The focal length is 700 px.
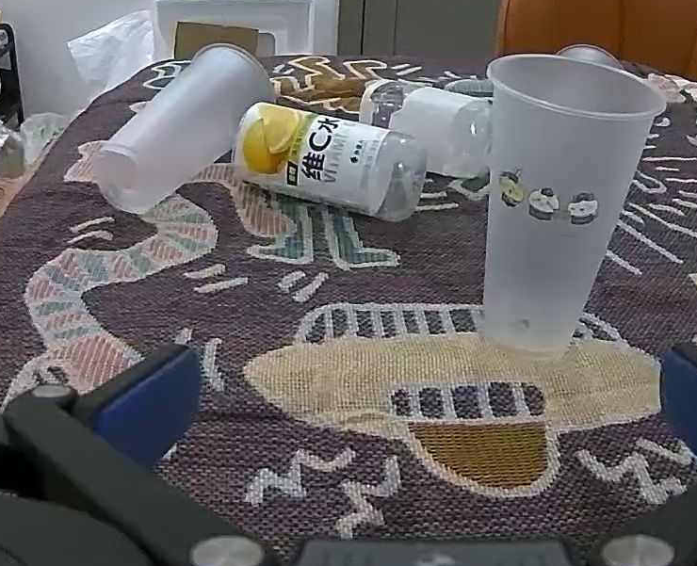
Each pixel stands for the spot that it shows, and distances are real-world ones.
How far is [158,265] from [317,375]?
0.456 ft

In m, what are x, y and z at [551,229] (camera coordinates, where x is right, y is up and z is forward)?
(0.093, 0.024, 0.313)

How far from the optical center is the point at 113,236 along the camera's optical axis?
0.454 meters

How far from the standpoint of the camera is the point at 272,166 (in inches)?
18.46

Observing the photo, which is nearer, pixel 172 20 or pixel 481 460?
pixel 481 460

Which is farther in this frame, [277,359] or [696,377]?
[277,359]

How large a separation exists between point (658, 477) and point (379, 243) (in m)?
0.236

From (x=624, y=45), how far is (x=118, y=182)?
88.0 cm

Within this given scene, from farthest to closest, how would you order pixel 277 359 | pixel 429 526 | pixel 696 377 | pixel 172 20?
1. pixel 172 20
2. pixel 277 359
3. pixel 429 526
4. pixel 696 377

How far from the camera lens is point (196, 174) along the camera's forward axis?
1.657 ft

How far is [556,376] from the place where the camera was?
357mm

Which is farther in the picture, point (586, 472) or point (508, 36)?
point (508, 36)

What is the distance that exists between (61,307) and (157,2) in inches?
65.22

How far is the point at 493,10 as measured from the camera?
6.167 feet

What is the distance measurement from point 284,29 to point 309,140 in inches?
60.52

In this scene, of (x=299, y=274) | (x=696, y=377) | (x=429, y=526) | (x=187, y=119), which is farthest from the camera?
(x=187, y=119)

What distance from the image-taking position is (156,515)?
0.234ft

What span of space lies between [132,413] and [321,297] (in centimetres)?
29.7

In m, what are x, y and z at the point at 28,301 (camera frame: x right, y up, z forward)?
(-0.193, -0.016, 0.392)

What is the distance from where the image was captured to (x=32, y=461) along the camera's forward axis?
86 millimetres

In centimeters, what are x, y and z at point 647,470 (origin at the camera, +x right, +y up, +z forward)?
(13.6, -9.2, 29.9)

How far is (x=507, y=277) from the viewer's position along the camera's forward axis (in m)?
0.342

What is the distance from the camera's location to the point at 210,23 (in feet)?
6.027
